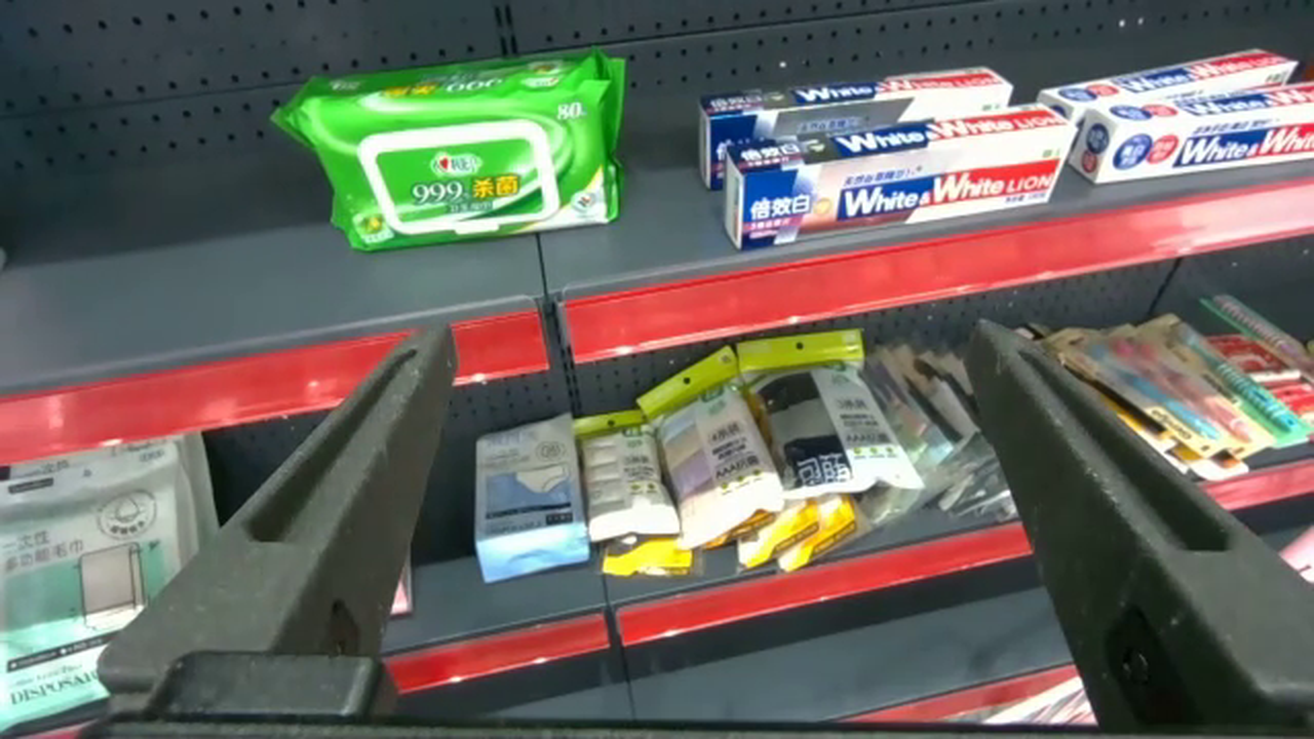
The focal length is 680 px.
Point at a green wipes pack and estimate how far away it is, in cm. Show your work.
Position in the image: (462, 146)
Endpoints: (326, 166), (616, 137)
Apparent size = sqrt((616 - 326)^2 + (166 - 137)^2) = 291 px
Actual size: about 18.2 cm
Depth = focal length * actual size / apparent size = 680 * 18.2 / 291 = 42.5 cm
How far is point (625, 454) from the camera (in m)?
0.797
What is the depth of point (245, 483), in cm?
81.9
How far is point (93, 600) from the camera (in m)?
0.684
